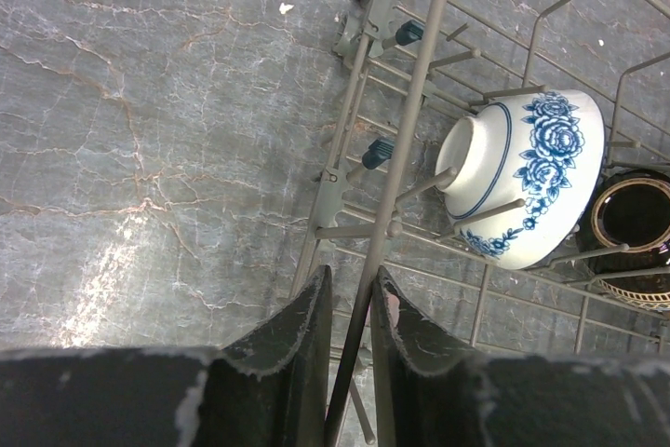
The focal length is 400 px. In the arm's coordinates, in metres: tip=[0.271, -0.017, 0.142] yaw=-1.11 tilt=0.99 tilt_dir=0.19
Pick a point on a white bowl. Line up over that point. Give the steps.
White bowl: pixel (522, 151)
Going straight down, the gripper lands at: (277, 263)
Gap right in the image ≈ 0.106 m
Gap up in the image ≈ 0.060 m
Image right, in the arm's axes = (cos(yaw), sin(yaw)) = (cos(-1.11), sin(-1.11)) = (0.445, -0.896)
Image up, in the arm's axes = (-sin(yaw), cos(yaw)) = (0.896, 0.445)
Move = gap right × image right + gap up × image up = 0.106 × (0.445, -0.896) + 0.060 × (0.896, 0.445) = (0.101, -0.068) m
New position = tip + move = (0.271, -0.017) + (0.101, -0.068) = (0.372, -0.085) m
Distance to move = √(0.101² + (-0.068)²) = 0.122 m
Lined up already (within 0.02 m)? 0.122 ≥ 0.02, so no
